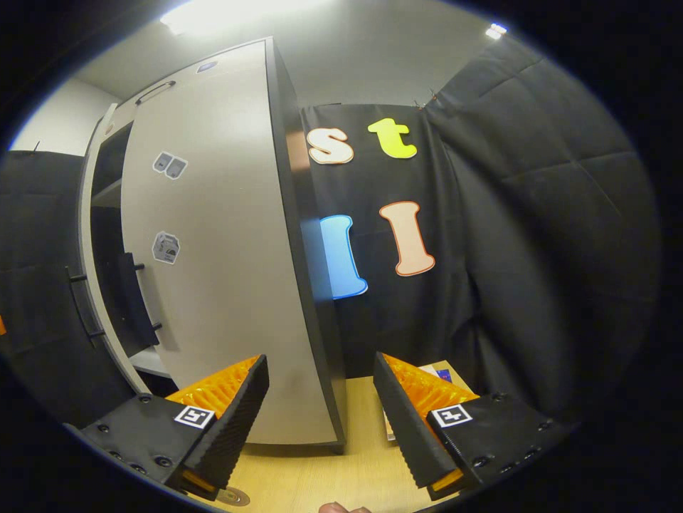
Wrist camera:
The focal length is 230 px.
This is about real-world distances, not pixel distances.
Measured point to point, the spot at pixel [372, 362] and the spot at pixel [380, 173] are 86.6 centimeters apart.
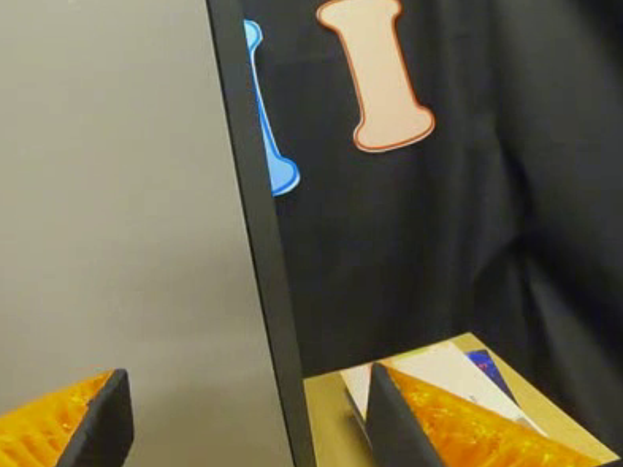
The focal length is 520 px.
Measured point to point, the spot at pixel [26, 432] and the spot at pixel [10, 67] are 19.0 centimeters apart.
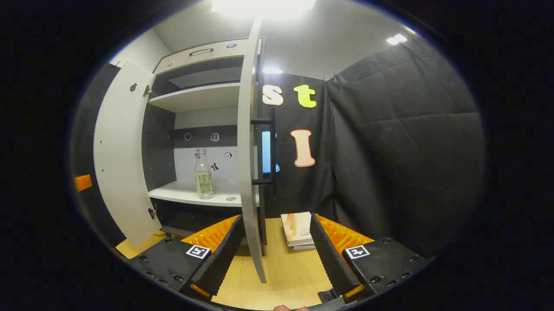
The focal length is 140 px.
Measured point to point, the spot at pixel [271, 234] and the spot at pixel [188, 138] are 82.5 centimeters apart.
